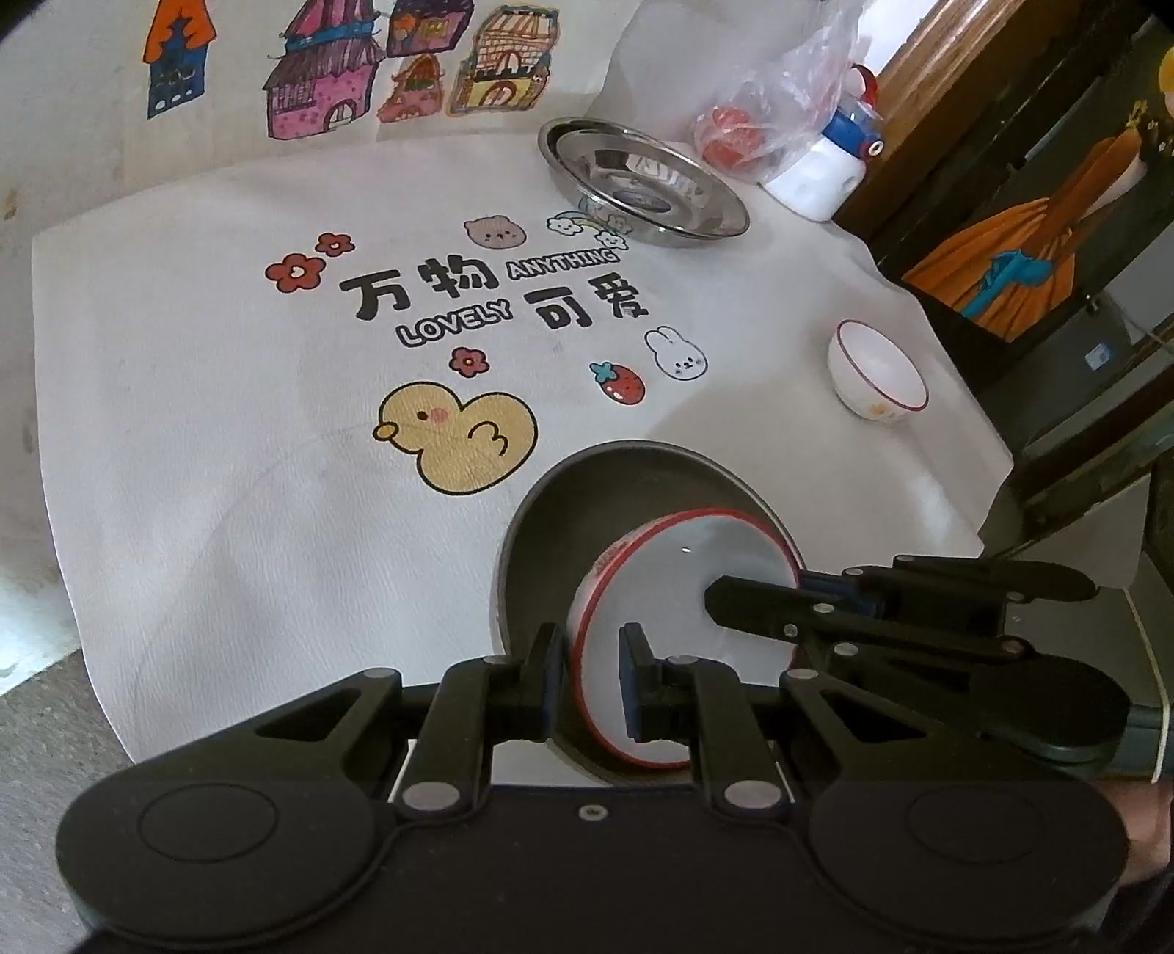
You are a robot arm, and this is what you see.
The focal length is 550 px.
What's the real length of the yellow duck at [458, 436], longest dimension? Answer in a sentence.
It's about 0.070 meters long.
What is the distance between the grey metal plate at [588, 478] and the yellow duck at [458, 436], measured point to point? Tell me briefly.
Around 0.075 meters, point to point.
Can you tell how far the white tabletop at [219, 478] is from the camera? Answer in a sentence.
I'd estimate 0.178 meters.
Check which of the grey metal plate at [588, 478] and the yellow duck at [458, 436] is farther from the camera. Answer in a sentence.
That would be the yellow duck.
